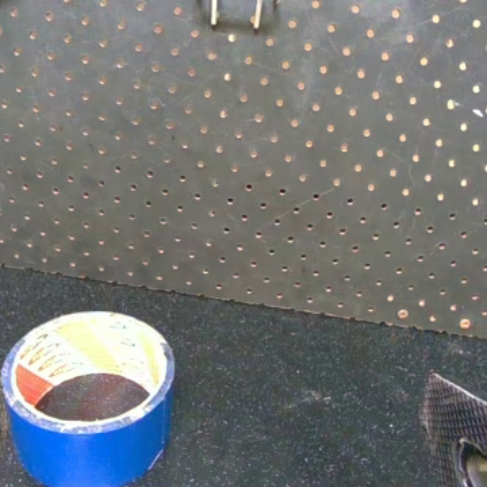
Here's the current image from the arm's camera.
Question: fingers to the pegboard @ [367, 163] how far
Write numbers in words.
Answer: two hundred sixty-two millimetres

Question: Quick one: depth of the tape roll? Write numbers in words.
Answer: two hundred ten millimetres

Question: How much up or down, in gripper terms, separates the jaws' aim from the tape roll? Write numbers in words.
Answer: down by one hundred eleven millimetres

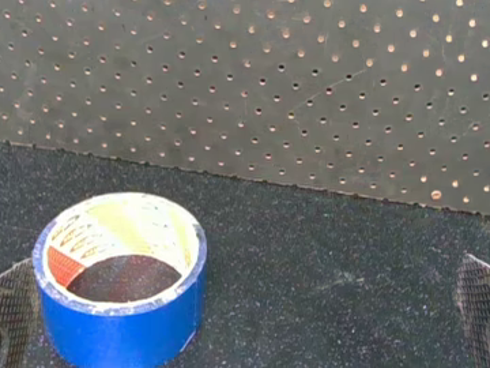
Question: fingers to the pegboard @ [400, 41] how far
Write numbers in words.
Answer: two hundred sixty-two millimetres

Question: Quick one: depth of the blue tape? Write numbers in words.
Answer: two hundred eleven millimetres

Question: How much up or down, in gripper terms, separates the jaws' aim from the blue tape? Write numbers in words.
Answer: down by one hundred thirteen millimetres

